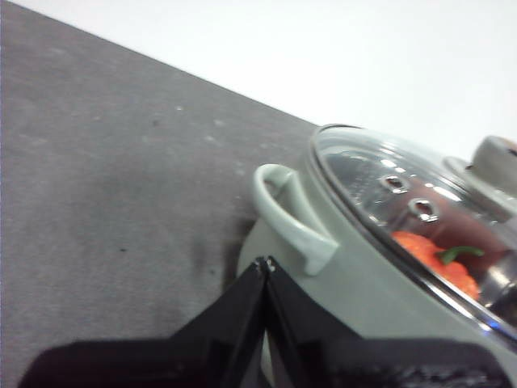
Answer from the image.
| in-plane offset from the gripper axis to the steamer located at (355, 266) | right 4.7 cm, down 2.9 cm |
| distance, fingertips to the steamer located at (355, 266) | 7.3 cm |
